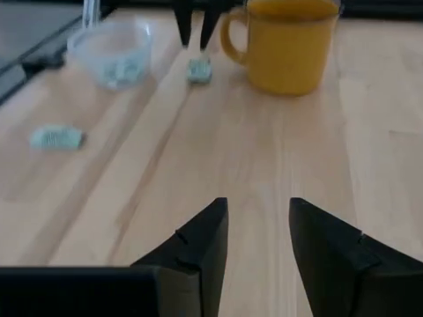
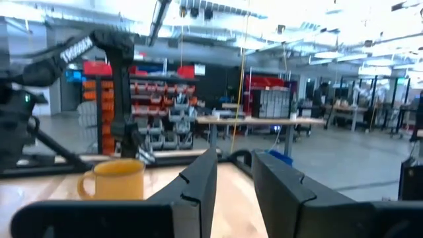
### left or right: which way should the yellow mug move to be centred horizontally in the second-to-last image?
left

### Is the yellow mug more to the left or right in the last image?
left

